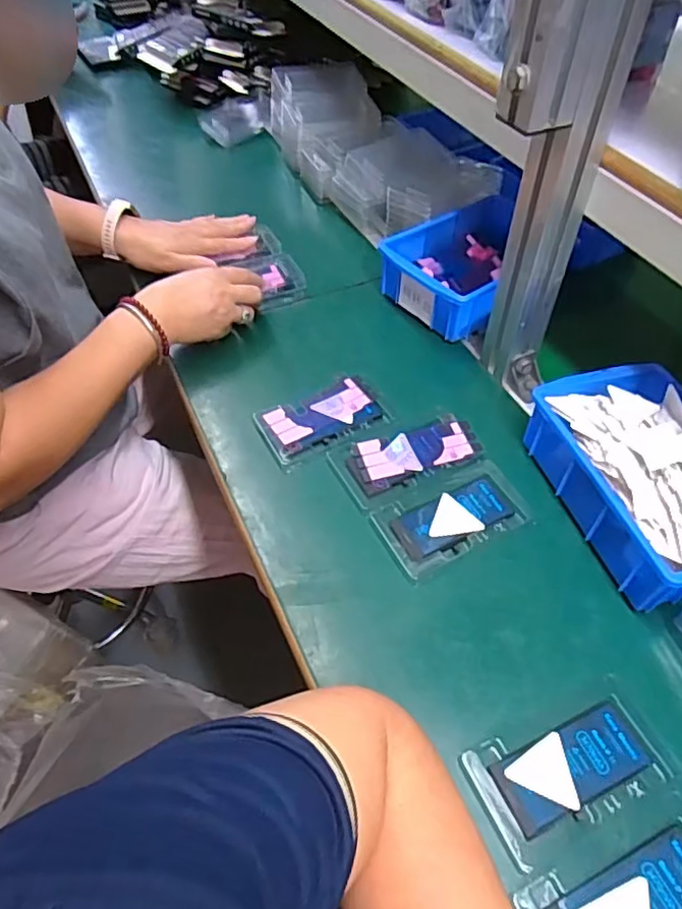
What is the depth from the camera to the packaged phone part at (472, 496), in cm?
51.3
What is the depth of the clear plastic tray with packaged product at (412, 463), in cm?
55.4
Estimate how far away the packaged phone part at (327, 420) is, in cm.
58.3
